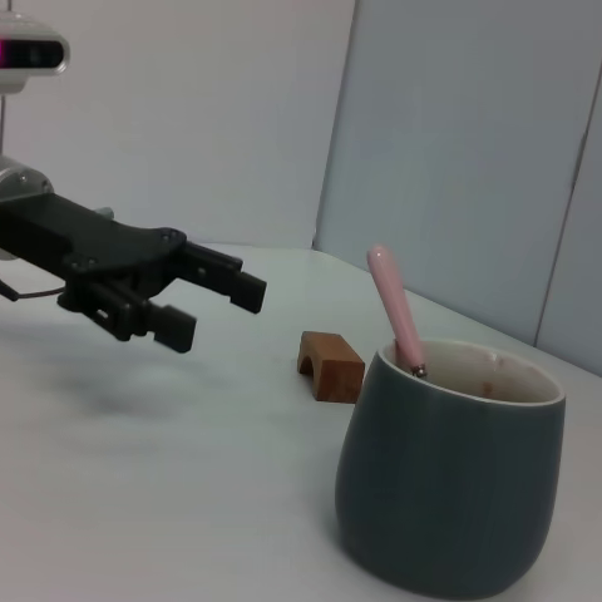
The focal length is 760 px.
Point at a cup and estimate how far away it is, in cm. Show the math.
Pixel: (450, 482)
Endpoints: (343, 448), (554, 490)
Apparent span = sqrt((554 - 343)**2 + (490 - 448)**2) = 215 px
Physical span ~ 8.5 cm
Depth = focal length * physical span / apparent span = 760 * 8.5 / 215 = 30.0 cm
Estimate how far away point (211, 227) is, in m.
0.962
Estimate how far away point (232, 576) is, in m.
0.298
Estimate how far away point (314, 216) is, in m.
1.024
